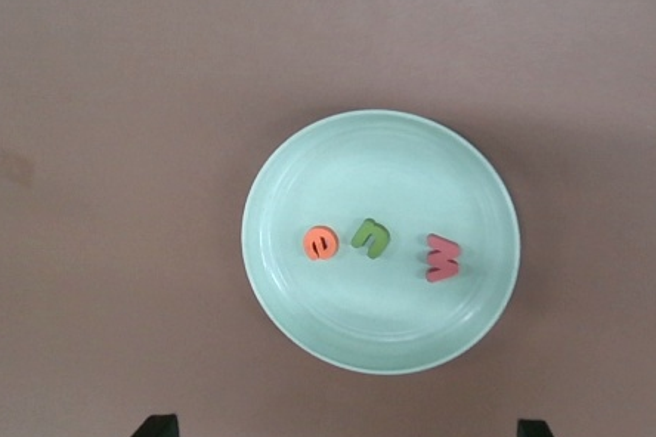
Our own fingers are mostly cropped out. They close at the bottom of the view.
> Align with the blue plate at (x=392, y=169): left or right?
Right
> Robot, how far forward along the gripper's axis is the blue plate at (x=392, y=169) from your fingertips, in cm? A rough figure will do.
25 cm
